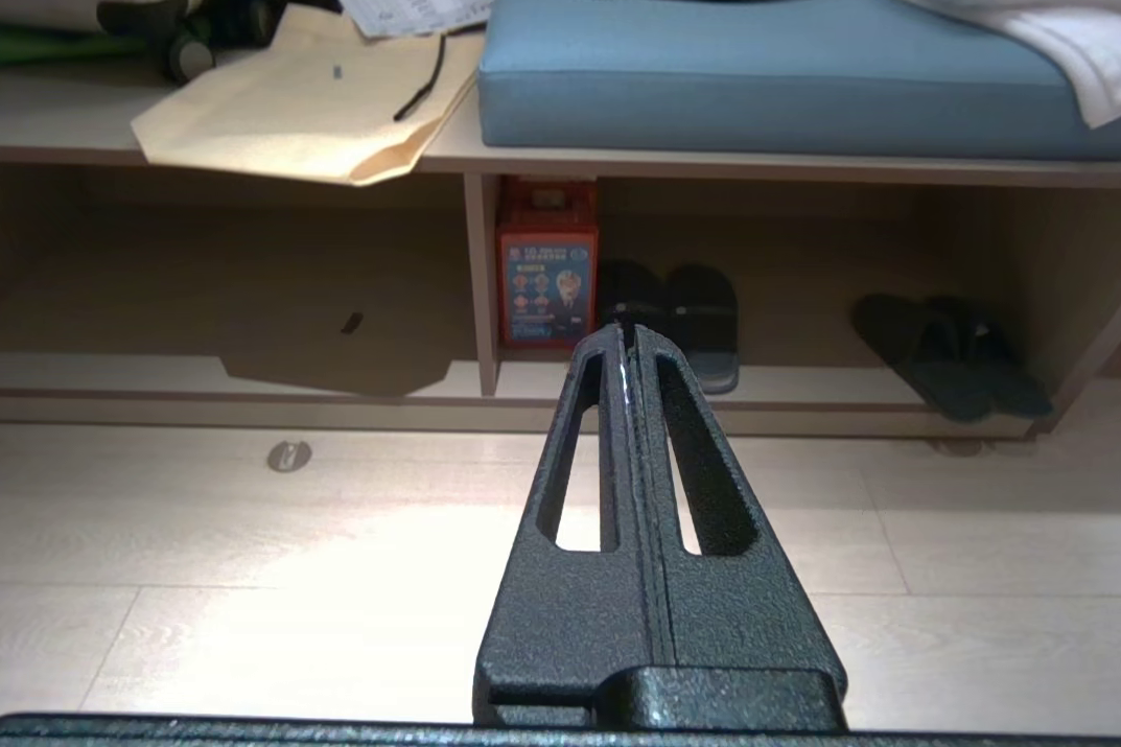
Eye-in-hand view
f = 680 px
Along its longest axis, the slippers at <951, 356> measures 27 cm.
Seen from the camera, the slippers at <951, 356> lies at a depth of 98 cm.
